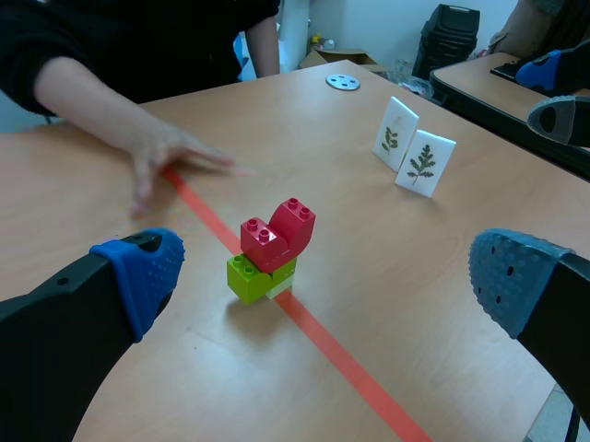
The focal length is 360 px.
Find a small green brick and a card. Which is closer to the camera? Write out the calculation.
Small green brick: pixel (249, 283), depth ≈ 32.6 cm
Card: pixel (429, 152), depth ≈ 50.1 cm
Comparison: 32.6 < 50.1
Closer to the camera: small green brick
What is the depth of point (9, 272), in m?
0.364
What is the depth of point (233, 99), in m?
0.661
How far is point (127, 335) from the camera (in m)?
0.092
